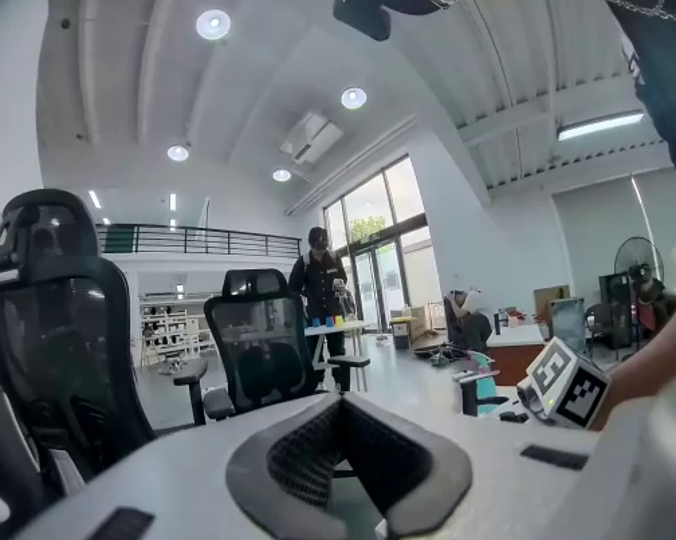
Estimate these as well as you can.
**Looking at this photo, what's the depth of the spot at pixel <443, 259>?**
about 4.00 metres

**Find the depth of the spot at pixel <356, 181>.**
about 6.04 metres

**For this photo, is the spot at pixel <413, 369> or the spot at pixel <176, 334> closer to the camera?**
the spot at pixel <413, 369>

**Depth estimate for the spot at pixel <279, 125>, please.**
about 5.04 metres

